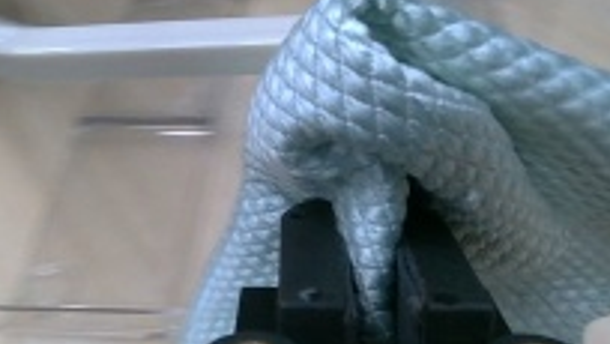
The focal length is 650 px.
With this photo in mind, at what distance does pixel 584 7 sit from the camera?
0.25 m

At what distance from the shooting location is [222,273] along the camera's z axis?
10.7 cm

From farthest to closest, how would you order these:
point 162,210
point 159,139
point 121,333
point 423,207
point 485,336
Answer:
1. point 159,139
2. point 162,210
3. point 121,333
4. point 423,207
5. point 485,336

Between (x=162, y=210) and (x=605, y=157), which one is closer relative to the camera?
(x=605, y=157)

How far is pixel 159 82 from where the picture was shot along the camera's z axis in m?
0.24

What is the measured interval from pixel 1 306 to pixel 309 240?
0.13 meters

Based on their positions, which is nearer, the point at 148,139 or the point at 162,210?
the point at 162,210

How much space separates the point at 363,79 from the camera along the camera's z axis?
0.08m

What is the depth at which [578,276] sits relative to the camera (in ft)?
0.33

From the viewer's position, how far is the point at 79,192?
0.678ft

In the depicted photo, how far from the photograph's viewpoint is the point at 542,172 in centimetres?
9.2

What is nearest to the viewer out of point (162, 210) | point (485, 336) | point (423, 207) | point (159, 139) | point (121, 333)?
point (485, 336)

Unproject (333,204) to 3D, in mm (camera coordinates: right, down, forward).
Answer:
(4, 5, 96)

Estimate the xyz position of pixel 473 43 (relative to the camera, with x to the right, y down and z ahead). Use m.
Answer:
(0.022, -0.017, 0.085)

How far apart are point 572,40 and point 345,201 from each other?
0.18 m

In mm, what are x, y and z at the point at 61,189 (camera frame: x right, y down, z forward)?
(-79, 6, 208)

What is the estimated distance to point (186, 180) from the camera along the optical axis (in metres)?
0.21

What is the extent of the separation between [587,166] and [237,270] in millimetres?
54

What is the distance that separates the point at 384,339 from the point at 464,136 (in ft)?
0.09

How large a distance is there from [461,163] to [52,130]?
0.18 meters

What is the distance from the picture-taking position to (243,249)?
103 millimetres

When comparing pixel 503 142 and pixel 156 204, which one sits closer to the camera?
pixel 503 142

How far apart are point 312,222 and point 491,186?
0.03m
